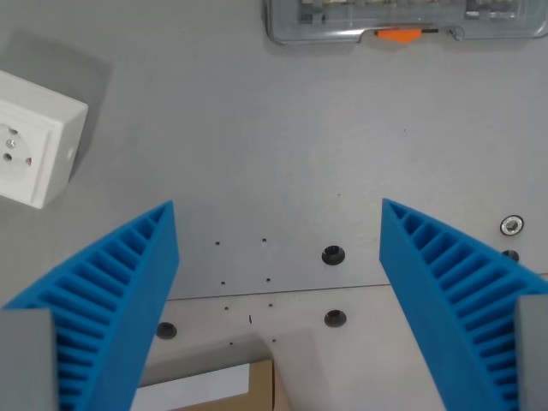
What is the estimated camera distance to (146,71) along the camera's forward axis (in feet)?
1.109

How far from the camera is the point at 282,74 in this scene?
34.0 cm

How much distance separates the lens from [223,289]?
1.353ft

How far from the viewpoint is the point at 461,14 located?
0.314m

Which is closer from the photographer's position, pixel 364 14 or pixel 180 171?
pixel 364 14

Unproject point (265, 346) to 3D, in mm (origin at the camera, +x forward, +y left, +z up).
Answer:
(437, 9, -114)

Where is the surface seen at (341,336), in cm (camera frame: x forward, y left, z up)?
(43.4, -5.4, -10.5)

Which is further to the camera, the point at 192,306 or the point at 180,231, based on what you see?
the point at 192,306

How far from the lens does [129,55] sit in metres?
0.333

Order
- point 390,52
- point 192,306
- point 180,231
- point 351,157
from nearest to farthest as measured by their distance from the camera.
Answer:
point 390,52 → point 351,157 → point 180,231 → point 192,306

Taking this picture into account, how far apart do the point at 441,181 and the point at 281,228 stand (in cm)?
12.1

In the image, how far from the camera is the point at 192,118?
0.352 meters

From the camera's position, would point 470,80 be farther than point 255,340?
No

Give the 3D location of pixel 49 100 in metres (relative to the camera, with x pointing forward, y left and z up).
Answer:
(0.327, 0.143, 0.069)

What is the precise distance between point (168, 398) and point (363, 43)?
31.2 cm

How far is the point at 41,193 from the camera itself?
12.72 inches

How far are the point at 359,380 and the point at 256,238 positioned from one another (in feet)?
0.548

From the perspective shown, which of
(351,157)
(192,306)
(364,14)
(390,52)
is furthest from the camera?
(192,306)

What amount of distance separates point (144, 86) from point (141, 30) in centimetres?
3.5

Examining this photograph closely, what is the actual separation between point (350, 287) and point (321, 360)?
0.077m

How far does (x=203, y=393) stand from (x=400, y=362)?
16.9cm

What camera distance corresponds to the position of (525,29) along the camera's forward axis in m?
0.320

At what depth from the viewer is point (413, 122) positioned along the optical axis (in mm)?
355
